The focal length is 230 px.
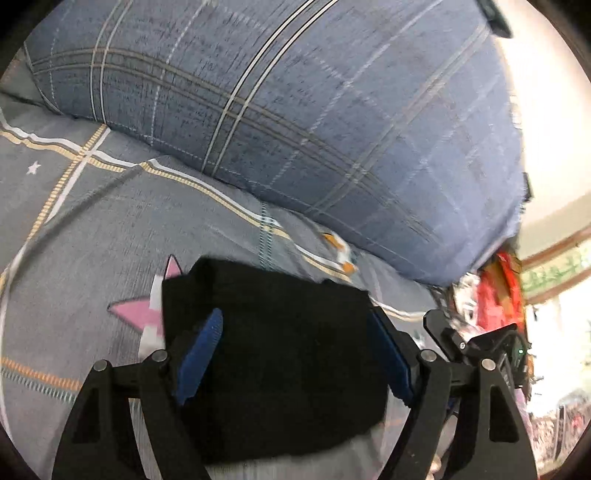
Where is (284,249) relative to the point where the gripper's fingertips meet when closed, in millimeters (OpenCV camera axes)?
(-10, -33, 138)

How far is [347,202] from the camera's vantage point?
1.007ft

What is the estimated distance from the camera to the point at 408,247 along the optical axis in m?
0.41

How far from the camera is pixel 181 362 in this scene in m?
0.07

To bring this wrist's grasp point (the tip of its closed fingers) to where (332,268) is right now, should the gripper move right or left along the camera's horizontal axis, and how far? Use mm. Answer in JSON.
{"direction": "right", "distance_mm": 54}

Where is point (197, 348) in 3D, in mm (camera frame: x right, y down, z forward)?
(-39, 41, 82)

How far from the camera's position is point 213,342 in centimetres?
10.1

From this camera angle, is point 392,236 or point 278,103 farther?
point 392,236

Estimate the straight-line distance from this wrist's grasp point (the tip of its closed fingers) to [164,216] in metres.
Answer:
0.14

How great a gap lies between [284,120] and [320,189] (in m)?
0.10

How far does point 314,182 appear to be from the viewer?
0.27 m

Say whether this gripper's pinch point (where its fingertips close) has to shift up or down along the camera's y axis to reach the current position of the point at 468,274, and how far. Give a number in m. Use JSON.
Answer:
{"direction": "down", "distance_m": 0.057}

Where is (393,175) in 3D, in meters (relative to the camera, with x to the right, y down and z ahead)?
(0.136, -0.100, 0.279)

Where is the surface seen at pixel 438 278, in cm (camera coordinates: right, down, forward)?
(42.2, 8.7, 56.6)

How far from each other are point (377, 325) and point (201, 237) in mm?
170

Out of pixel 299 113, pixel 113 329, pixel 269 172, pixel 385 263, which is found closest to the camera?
pixel 113 329

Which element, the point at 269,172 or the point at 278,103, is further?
the point at 269,172

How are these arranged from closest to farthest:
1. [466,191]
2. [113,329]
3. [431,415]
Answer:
[431,415], [113,329], [466,191]

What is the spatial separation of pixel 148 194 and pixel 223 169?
0.09 metres

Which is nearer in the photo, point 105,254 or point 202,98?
point 105,254

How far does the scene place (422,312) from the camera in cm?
50.7

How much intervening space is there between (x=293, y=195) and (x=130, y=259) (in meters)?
0.21

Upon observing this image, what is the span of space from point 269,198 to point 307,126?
109 mm

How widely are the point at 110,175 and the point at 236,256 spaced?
15.2cm

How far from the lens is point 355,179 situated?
0.28 meters

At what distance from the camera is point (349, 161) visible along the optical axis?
25.5 centimetres

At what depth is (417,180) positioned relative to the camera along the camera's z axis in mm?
291
